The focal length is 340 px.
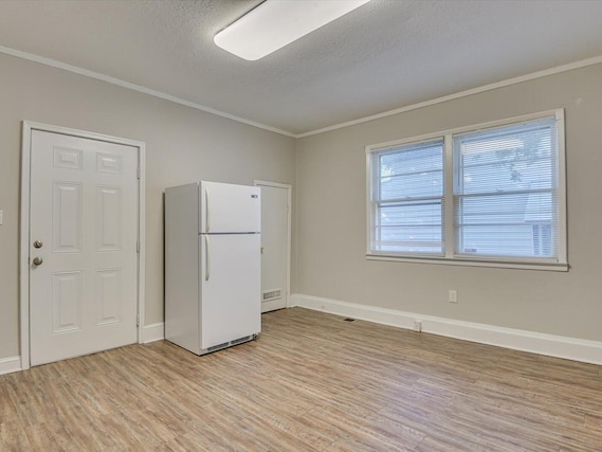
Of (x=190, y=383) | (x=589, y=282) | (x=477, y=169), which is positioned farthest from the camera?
(x=477, y=169)

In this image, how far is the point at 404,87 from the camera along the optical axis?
11.6ft

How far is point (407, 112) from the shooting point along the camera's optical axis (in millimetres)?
4131

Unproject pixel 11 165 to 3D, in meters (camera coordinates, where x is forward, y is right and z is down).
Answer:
(2.70, -2.34, -0.49)

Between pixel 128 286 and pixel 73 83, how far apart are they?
1.94 m

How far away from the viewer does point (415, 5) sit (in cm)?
225

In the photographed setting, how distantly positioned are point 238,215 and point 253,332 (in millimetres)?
1236

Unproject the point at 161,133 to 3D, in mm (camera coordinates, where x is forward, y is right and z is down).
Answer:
(3635, -1498, -985)

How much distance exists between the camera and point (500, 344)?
11.2 ft

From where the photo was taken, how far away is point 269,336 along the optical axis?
376cm

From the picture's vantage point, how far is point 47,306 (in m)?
2.85

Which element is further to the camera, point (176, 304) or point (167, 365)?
point (176, 304)

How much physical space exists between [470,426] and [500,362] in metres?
1.20

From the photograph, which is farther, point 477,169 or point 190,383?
point 477,169

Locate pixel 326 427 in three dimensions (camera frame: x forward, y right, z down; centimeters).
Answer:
(203, 15, 118)

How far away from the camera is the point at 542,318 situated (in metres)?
3.25

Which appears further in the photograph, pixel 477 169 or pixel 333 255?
pixel 333 255

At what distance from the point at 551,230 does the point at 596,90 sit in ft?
4.06

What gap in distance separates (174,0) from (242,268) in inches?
90.8

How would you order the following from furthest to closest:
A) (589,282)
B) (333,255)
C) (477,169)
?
(333,255) → (477,169) → (589,282)

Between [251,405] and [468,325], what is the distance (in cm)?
248

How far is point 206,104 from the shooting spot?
13.0ft

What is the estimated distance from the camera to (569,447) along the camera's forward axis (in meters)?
1.88
